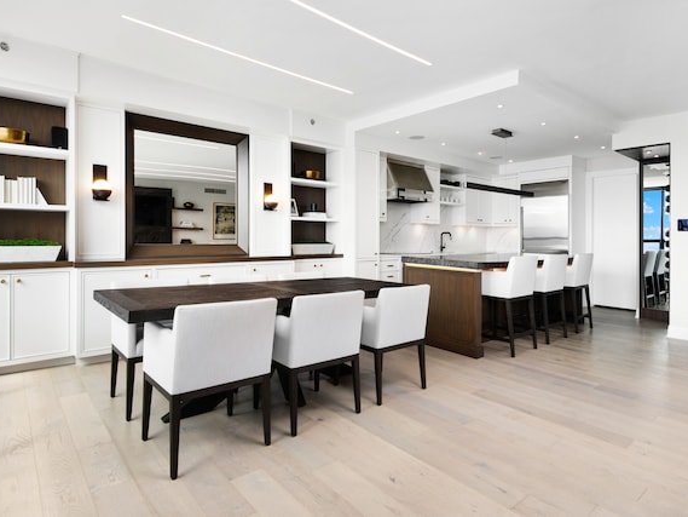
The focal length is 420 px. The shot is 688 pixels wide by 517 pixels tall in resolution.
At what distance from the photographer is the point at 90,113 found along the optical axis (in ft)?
12.9

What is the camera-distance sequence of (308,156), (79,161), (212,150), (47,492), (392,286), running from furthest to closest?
(308,156)
(212,150)
(79,161)
(392,286)
(47,492)

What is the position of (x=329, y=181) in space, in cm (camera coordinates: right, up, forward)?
(-20, 109, 595)

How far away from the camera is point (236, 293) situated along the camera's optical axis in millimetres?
2799

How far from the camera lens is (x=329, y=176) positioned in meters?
5.97

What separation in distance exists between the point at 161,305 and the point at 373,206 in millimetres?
4081

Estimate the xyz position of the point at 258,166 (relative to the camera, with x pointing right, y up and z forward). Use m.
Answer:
(-1.02, 1.09, 5.04)

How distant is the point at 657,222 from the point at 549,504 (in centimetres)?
569

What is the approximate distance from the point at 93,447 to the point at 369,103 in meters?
4.15

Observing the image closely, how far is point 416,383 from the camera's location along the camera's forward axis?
325 centimetres

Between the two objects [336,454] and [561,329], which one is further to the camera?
[561,329]

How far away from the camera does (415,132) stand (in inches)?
223

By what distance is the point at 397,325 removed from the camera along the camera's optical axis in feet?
9.39

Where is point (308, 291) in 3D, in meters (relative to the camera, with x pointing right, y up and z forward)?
(-0.25, -0.23, 2.98)

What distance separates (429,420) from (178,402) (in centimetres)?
146

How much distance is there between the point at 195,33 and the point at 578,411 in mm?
3844

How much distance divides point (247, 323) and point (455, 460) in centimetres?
124

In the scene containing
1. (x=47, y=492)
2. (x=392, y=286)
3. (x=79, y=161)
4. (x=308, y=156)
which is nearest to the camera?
(x=47, y=492)

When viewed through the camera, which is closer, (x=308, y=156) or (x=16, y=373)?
(x=16, y=373)

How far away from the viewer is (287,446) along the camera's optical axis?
2258 millimetres

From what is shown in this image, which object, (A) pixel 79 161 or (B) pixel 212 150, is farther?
(B) pixel 212 150

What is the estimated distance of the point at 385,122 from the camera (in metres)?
5.21

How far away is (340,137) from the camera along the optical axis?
569cm
